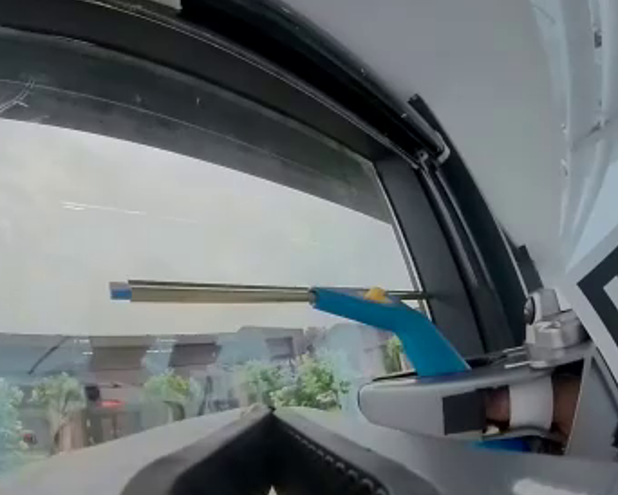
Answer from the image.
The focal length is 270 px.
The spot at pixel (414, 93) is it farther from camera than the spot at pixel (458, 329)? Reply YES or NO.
YES
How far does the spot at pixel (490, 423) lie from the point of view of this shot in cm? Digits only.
10.1
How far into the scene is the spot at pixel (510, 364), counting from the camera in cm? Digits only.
12.0
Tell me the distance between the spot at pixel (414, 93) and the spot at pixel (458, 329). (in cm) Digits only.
39.6
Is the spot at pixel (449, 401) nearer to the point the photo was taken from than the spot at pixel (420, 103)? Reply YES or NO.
YES
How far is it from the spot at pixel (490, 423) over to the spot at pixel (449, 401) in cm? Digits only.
2.2
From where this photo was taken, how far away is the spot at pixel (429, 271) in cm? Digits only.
36.3
